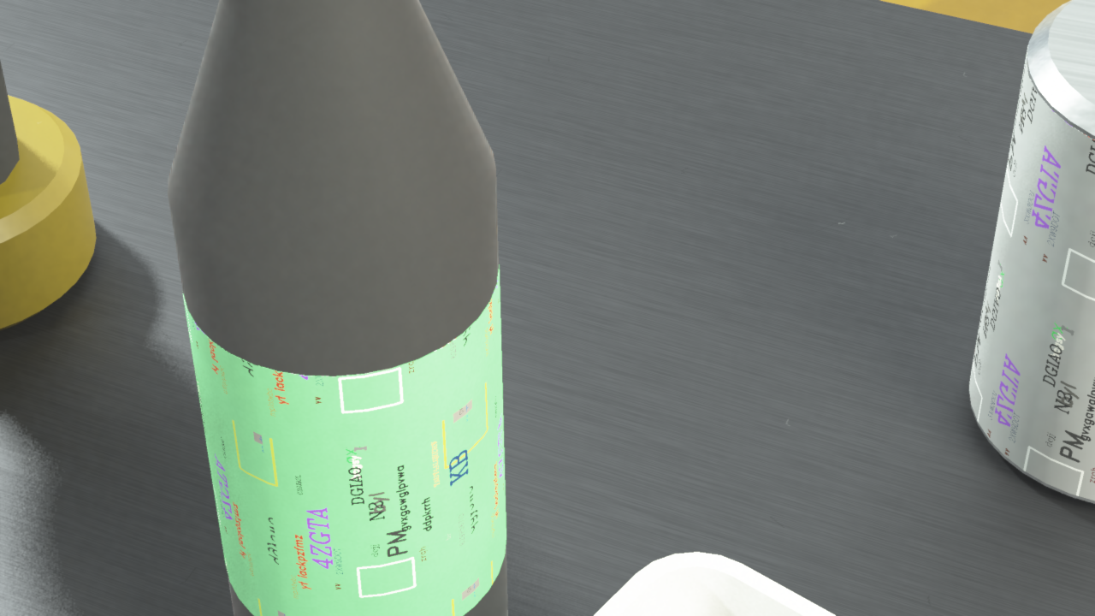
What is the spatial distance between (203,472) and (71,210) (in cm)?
8.9

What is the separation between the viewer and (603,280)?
0.57m

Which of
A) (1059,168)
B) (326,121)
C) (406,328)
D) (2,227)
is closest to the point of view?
(326,121)

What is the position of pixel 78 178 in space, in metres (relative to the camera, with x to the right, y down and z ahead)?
(-0.127, -0.035, 0.553)

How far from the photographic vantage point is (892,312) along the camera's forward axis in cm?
55.6

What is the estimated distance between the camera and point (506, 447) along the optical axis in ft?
1.70

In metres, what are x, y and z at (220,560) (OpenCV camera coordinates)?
(-0.078, 0.060, 0.488)

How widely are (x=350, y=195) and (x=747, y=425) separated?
20.1cm

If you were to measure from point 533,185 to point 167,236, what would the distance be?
0.351 ft

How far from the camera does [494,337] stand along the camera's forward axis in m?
0.39

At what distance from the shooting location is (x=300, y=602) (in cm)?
40.8

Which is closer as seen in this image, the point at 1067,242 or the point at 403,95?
the point at 403,95

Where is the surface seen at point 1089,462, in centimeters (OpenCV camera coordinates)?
(12.9, 3.7, 48.8)

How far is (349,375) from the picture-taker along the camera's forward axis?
1.202 feet

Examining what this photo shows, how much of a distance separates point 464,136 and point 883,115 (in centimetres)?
29.2

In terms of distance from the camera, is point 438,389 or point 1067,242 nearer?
point 438,389

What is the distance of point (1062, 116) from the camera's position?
0.44m

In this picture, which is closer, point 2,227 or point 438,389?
point 438,389

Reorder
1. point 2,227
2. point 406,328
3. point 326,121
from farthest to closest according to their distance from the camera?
1. point 2,227
2. point 406,328
3. point 326,121

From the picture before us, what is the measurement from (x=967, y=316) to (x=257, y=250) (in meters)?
0.26

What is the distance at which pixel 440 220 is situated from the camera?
0.36m

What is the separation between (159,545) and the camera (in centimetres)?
49.2

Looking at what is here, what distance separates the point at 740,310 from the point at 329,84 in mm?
238
